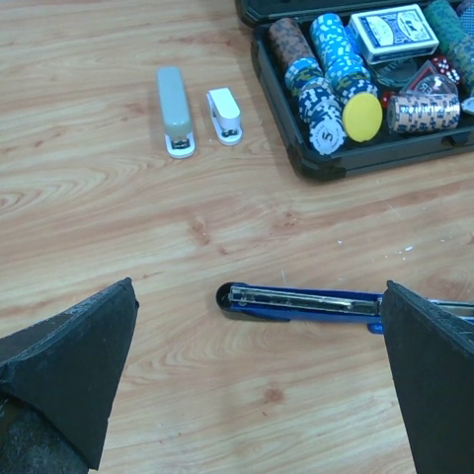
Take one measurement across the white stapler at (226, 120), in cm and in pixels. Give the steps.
Actual span ≈ 6.1 cm
Edges: (220, 89), (231, 145)
Span in the image = sqrt((231 - 220)^2 + (145 - 89)^2) = 57 px
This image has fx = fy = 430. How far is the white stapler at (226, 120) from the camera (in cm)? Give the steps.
Depth = focal length * actual span / span in the image = 430 * 6.1 / 57 = 46.0 cm
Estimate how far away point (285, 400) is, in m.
0.353
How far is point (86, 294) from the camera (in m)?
0.385
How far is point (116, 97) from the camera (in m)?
0.497
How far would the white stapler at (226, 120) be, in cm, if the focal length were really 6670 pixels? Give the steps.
Depth = focal length * actual span / span in the image = 6670 * 6.1 / 57 = 713.8 cm
